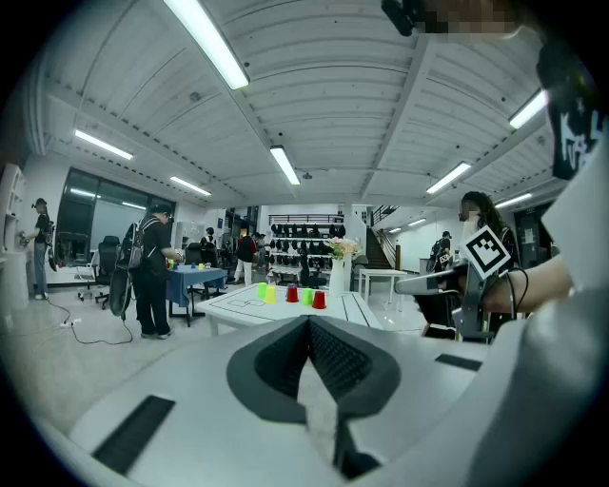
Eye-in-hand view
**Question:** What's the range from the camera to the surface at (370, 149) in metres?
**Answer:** 2.15 meters

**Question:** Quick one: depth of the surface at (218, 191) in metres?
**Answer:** 4.14 meters

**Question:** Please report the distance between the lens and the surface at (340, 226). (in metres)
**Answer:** 3.56 meters

